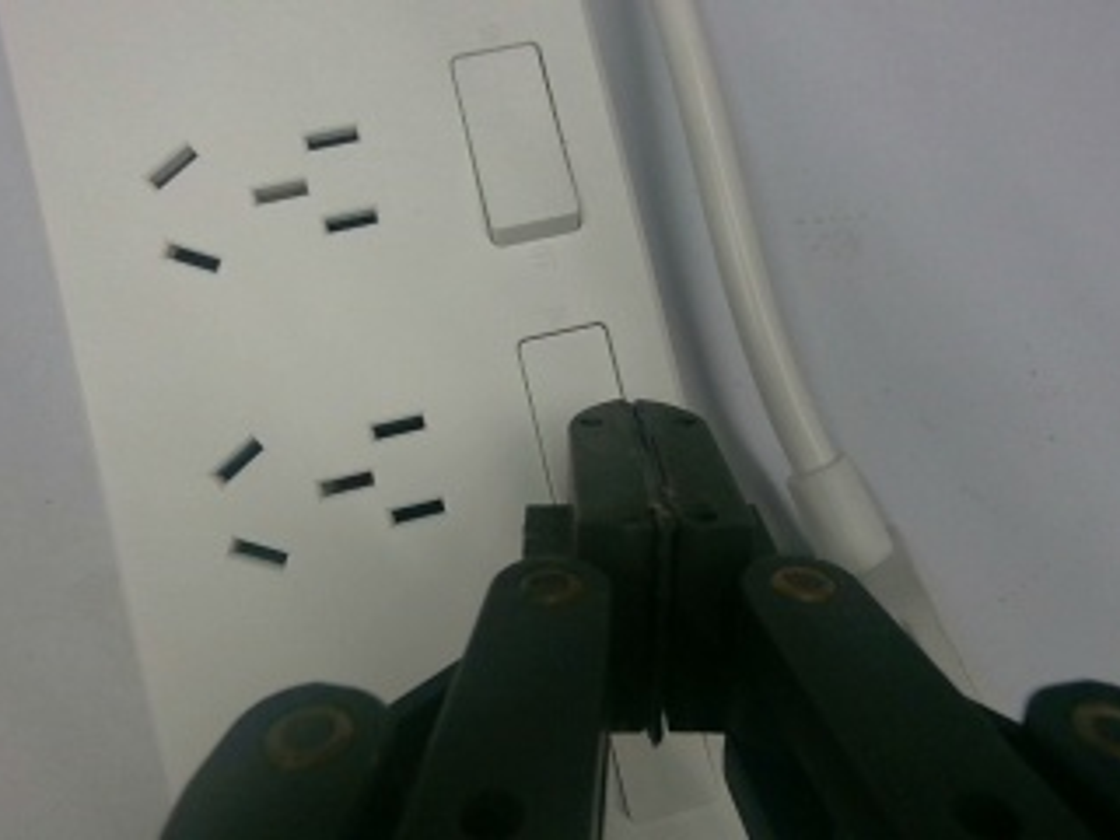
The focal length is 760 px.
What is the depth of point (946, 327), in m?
0.14
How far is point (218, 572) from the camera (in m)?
0.11
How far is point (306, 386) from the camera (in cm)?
10.9
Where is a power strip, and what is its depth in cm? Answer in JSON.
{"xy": [358, 288], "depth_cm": 11.0}
